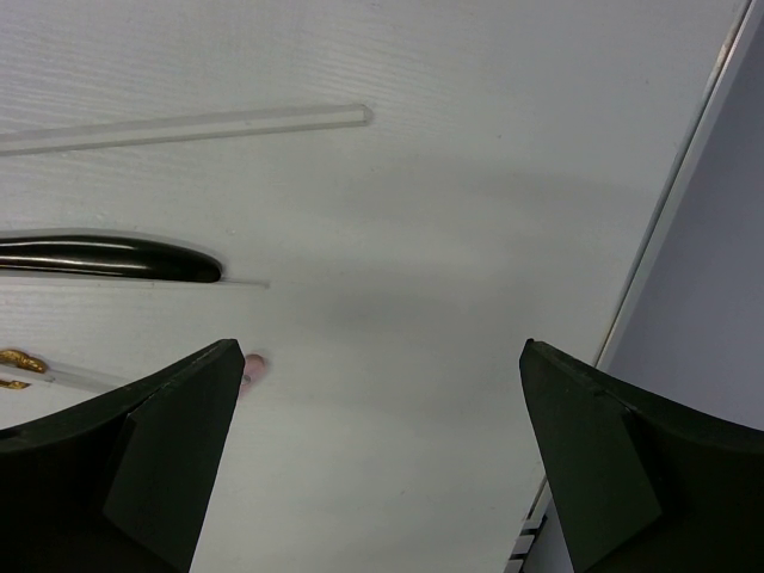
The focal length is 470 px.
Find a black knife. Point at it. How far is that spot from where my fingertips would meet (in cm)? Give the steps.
Where the fingertips would meet: at (377, 350), depth ≈ 14.9 cm
Black knife: at (109, 256), depth ≈ 19.9 cm
Forward = object depth - fingertip depth = 19.9 - 14.9 = 5.0 cm
Right of the fingertips ≈ -11.5 cm
Down from the fingertips ≈ -3.3 cm
Distance = sqrt(forward^2 + right^2 + down^2) = sqrt(5.0^2 + (-11.5)^2 + (-3.3)^2) = 13.0 cm
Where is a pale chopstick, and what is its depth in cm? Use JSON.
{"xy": [180, 125], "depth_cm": 18.6}
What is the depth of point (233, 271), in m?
0.217
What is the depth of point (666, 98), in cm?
22.7
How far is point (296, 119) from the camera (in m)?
0.194
